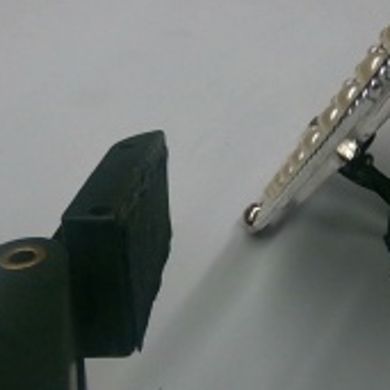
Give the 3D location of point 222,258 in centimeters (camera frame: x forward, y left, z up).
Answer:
(19.0, -1.1, -2.4)

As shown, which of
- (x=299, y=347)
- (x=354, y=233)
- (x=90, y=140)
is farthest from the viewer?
(x=90, y=140)

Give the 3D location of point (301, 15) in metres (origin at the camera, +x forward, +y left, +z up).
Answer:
(0.286, -0.063, 0.106)

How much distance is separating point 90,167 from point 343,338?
0.432 ft

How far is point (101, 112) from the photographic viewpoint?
25.1 centimetres

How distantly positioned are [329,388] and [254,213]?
0.224 ft

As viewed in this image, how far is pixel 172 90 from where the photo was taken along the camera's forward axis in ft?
0.841

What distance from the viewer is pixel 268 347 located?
0.166 m

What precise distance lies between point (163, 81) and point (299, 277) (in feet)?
0.436

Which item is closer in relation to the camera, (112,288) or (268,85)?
(112,288)

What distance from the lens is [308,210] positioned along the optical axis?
198 mm

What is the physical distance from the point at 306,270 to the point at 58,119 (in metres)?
0.145

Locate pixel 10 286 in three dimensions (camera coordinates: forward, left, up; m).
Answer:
(0.071, 0.025, -0.012)

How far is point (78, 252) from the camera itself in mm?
81

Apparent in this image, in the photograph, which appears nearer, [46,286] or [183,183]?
[46,286]

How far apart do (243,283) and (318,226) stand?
39mm

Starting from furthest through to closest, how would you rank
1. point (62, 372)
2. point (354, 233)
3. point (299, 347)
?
point (354, 233) → point (299, 347) → point (62, 372)

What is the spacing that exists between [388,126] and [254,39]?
0.096 meters

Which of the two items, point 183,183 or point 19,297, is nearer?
point 19,297

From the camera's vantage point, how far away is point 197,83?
0.842 feet

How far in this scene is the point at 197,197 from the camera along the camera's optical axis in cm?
21.0

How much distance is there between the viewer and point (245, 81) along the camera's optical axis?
254 millimetres

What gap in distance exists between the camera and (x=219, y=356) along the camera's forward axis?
0.545 feet
